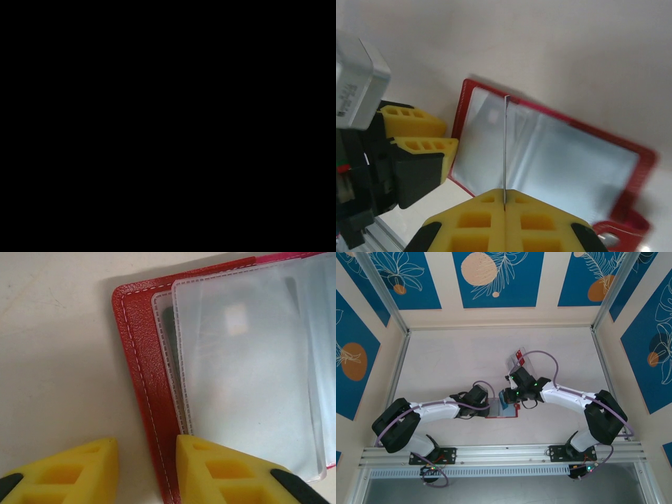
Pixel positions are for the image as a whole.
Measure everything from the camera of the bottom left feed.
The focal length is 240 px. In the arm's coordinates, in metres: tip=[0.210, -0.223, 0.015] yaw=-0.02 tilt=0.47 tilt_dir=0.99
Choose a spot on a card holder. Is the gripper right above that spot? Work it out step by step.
Card holder: at (141, 364)
Spot straight below the gripper: (146, 446)
Error right in the image: about -0.002 m
Error up in the image: about 0.033 m
Image right, in the arm's axes = (cos(yaw), sin(yaw)) = (cos(-0.02), sin(-0.02)) = (1.000, -0.020)
Image up, in the arm's axes = (-sin(yaw), cos(yaw)) = (0.020, 1.000)
Move = error right * image right + error up * image up = -0.002 * (1.000, -0.020) + 0.033 * (0.020, 1.000) = (-0.001, 0.033) m
Target = tip + move = (0.210, -0.223) + (-0.001, 0.033) = (0.209, -0.190) m
Length of the move = sqrt((-0.001)^2 + 0.033^2) = 0.033 m
Lined up (within 0.02 m)? 0.033 >= 0.02, so no
